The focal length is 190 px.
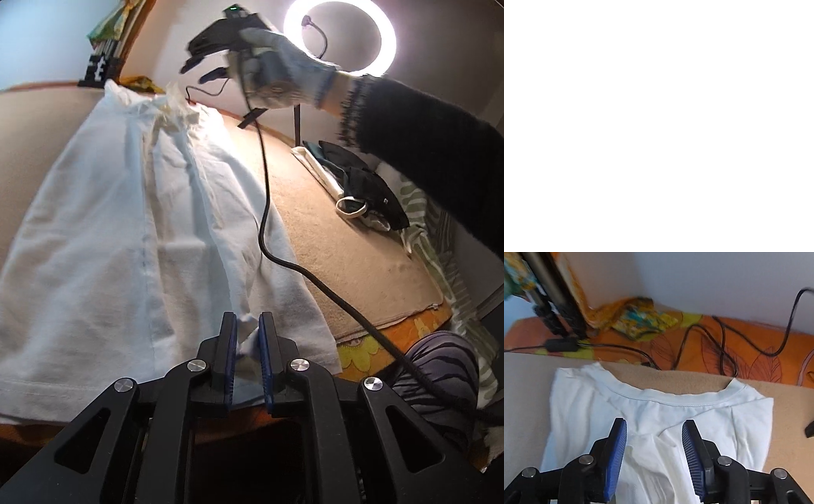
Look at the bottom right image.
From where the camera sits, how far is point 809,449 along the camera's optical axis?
151mm

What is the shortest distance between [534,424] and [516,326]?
29.8cm

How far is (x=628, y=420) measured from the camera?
19.8 centimetres

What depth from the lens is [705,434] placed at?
0.583 ft

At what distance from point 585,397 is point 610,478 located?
0.169 meters

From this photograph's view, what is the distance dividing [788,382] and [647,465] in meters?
0.181

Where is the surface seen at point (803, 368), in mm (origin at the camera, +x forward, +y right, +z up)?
(191, 179, 10)

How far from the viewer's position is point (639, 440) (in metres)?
0.186

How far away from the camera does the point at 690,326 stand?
0.248 meters

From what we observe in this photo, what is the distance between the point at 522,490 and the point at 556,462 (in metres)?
0.168

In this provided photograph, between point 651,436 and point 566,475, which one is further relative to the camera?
point 651,436

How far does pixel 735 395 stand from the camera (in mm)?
187

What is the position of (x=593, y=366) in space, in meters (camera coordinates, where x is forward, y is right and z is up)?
(0.239, -0.084, 0.015)

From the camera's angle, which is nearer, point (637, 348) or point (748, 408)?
point (748, 408)

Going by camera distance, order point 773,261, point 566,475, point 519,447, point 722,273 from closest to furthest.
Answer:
point 566,475, point 773,261, point 722,273, point 519,447

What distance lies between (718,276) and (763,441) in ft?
0.596

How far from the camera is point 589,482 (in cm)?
6.3

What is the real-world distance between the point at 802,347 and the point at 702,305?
14.9 centimetres

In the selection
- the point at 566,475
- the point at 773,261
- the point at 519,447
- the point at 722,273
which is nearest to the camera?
the point at 566,475

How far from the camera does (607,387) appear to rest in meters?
0.222

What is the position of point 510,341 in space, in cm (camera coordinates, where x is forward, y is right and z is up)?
(34.9, -34.3, 8.4)

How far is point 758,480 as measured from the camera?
6.4 centimetres

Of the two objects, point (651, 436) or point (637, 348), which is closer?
point (651, 436)
